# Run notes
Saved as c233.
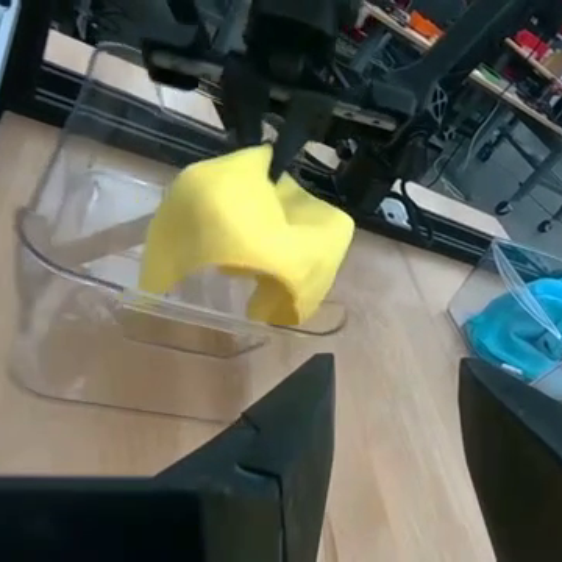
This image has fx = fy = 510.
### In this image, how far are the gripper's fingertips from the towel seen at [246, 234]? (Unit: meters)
approximately 0.154 meters

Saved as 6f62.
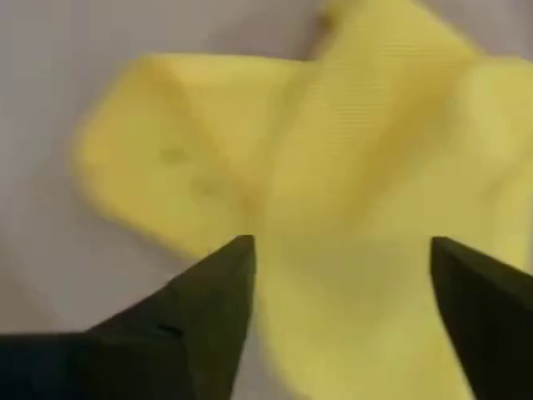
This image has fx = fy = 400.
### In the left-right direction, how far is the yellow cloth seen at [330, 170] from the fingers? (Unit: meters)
0.001 meters to the left

